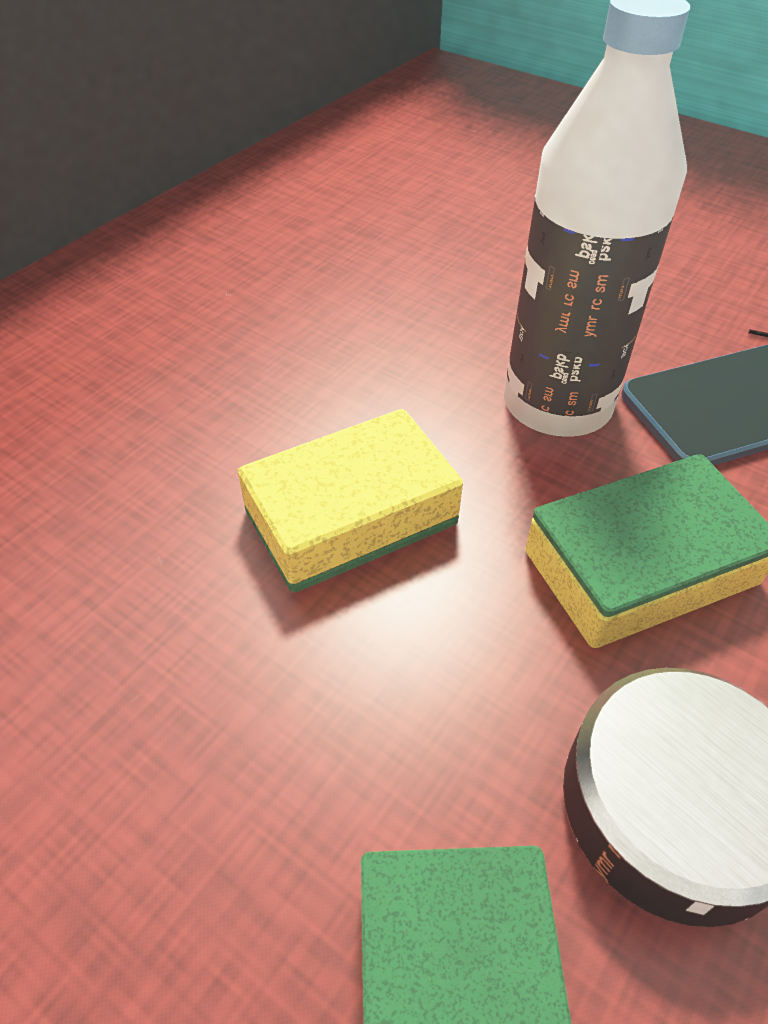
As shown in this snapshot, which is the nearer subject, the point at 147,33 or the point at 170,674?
the point at 170,674

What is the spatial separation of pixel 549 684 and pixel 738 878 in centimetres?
10.3

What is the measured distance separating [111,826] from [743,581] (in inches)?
11.20

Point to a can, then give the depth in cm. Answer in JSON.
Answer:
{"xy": [675, 795], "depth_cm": 26.7}

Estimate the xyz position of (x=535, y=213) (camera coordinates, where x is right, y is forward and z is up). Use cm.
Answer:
(7.0, 36.3, 13.8)

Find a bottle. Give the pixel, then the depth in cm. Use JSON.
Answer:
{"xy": [599, 227], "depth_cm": 33.9}

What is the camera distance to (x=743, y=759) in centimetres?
27.5

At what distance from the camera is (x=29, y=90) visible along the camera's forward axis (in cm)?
48.5

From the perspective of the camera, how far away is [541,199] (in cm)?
35.4

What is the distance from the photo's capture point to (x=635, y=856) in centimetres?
25.5

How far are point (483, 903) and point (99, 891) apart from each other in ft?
0.447

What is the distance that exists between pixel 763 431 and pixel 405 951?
0.323m

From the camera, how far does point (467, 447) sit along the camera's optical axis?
426mm

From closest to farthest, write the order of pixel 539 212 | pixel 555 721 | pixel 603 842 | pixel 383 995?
1. pixel 383 995
2. pixel 603 842
3. pixel 555 721
4. pixel 539 212

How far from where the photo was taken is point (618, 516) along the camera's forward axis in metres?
0.353

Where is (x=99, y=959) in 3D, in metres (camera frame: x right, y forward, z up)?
(-0.096, 0.264, -0.151)

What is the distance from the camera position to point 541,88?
2.428ft

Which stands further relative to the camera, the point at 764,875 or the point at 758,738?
the point at 758,738

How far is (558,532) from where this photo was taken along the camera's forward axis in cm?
34.6
